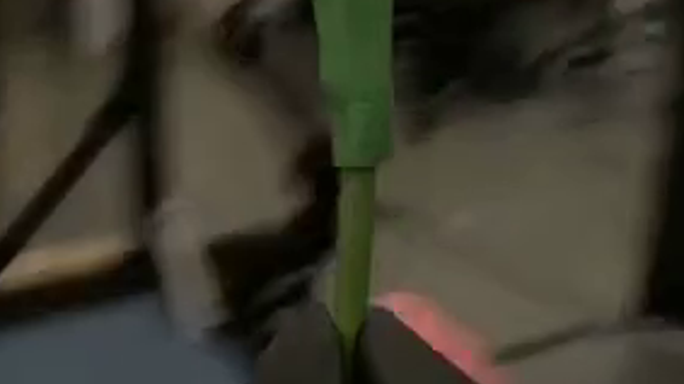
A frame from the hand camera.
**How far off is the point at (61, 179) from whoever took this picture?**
30.5 in from the camera.

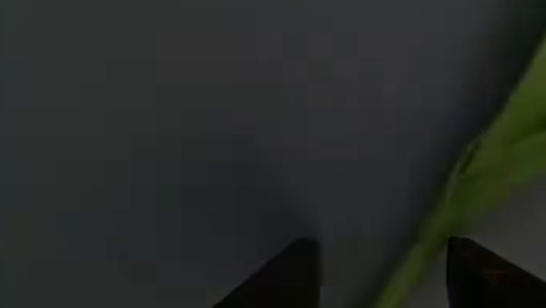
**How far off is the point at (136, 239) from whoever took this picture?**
4.2 in from the camera.

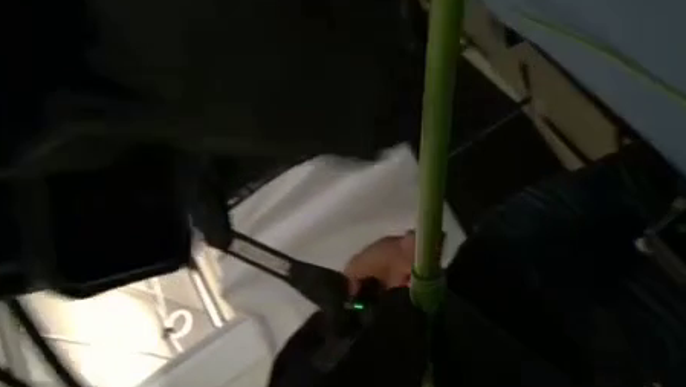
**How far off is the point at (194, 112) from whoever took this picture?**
3.6 in from the camera.

